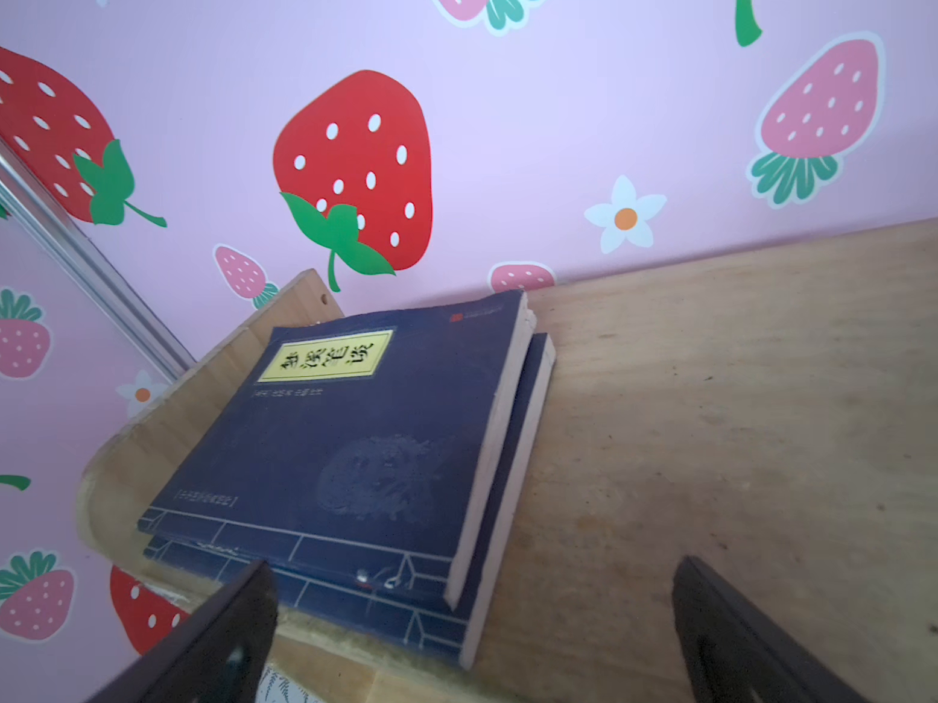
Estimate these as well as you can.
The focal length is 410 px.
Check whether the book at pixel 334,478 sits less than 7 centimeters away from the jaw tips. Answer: no
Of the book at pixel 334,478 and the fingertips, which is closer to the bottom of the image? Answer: the fingertips
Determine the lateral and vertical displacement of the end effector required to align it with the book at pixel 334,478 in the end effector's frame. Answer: left by 5.6 centimeters / down by 3.1 centimeters
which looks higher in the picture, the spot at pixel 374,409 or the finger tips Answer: the spot at pixel 374,409
